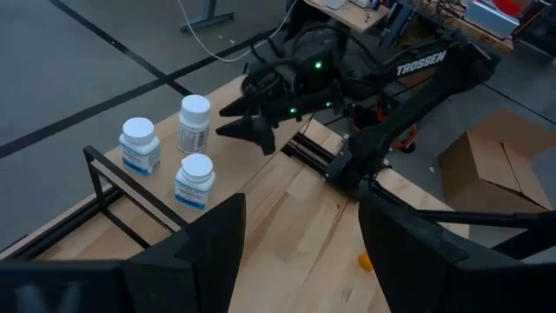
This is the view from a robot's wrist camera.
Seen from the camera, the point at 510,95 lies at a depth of 366 centimeters.
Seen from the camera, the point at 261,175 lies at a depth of 70 centimeters.
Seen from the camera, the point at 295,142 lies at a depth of 79 centimeters.
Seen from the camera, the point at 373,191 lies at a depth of 74 centimeters.
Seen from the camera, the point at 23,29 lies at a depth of 202 centimeters.
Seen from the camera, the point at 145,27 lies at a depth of 253 centimeters.
